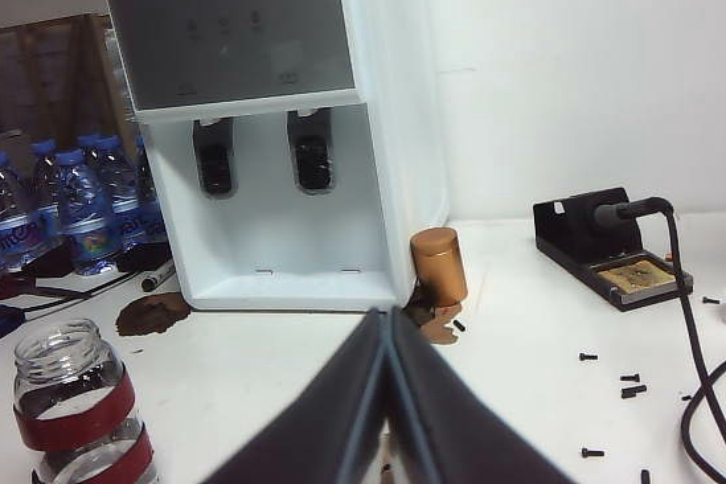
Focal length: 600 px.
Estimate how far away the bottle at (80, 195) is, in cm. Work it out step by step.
Physical size ≈ 16.3 cm
Endpoints: (69, 151), (100, 271)
Size in pixels = √((100 − 69)² + (271 − 151)²) = 124 px
Depth = focal length × physical size ÷ size in pixels = 600 × 16.3 ÷ 124 = 78.9 cm
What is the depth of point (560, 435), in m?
0.41
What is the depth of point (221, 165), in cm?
58.9
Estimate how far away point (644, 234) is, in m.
0.67
